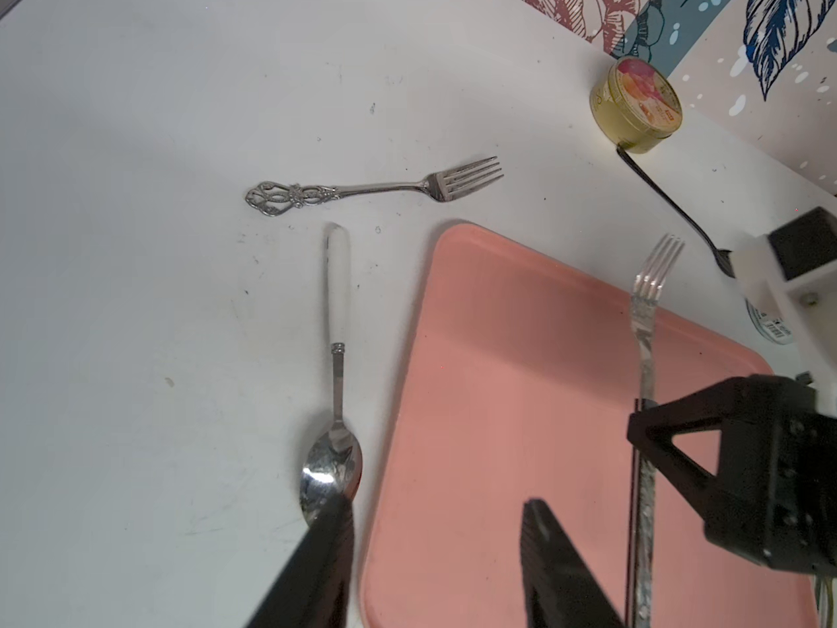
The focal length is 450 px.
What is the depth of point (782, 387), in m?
0.17
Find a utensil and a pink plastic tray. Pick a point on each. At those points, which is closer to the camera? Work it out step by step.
Utensil: pixel (464, 179), depth ≈ 39.6 cm
Pink plastic tray: pixel (522, 377), depth ≈ 34.0 cm
Compare the depths: 34.0 < 39.6
Closer: pink plastic tray
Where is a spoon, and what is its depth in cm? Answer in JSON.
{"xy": [332, 465], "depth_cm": 26.9}
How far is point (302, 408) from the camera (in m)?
0.28
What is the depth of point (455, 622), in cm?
26.2
